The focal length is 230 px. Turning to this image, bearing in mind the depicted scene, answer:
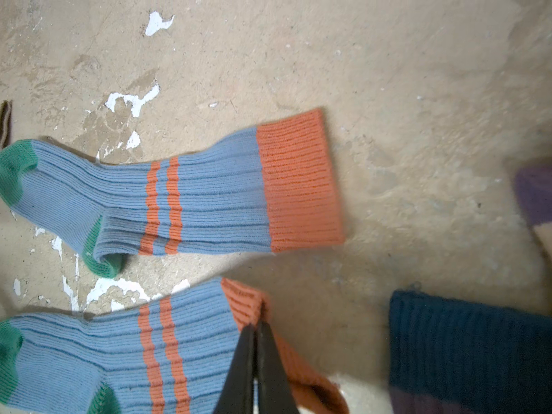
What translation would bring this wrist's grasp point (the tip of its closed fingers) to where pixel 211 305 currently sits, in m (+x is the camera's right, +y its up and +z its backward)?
(-0.032, -0.007, -0.049)

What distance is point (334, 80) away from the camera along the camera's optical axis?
14.3 cm

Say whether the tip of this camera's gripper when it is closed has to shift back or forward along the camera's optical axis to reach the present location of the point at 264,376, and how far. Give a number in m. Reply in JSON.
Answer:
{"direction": "back", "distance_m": 0.027}

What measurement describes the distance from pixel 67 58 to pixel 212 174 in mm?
230

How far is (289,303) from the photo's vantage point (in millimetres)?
137

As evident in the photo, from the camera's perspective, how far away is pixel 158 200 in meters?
0.159

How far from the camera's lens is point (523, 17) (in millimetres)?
122

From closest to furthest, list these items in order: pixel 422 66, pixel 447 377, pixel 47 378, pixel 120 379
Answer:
1. pixel 447 377
2. pixel 422 66
3. pixel 120 379
4. pixel 47 378

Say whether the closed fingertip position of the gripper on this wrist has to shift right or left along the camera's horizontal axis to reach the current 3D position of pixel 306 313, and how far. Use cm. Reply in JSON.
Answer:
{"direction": "right", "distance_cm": 2.6}

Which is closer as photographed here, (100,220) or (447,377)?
(447,377)

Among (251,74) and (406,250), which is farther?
(251,74)

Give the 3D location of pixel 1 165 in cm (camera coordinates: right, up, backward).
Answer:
(-27.1, 3.9, -20.2)

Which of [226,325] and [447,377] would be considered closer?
[447,377]

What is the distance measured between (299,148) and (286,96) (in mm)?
38

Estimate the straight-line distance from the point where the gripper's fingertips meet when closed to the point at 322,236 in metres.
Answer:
0.059

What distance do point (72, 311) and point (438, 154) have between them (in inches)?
11.19

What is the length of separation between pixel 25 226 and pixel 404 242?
334mm

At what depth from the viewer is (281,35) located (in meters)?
0.156

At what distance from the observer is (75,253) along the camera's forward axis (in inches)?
7.45

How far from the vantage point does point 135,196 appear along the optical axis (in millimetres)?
166

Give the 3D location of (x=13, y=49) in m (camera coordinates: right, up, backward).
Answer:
(-0.328, 0.184, -0.256)

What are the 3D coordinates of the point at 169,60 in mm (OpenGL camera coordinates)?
(-87, 112, -181)

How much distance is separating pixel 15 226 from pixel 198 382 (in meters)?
0.255

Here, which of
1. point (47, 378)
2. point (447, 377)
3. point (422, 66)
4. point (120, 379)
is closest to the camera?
point (447, 377)

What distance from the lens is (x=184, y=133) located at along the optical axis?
17.0 cm

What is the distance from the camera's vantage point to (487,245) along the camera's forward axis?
11.6cm

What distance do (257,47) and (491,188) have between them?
15.3 cm
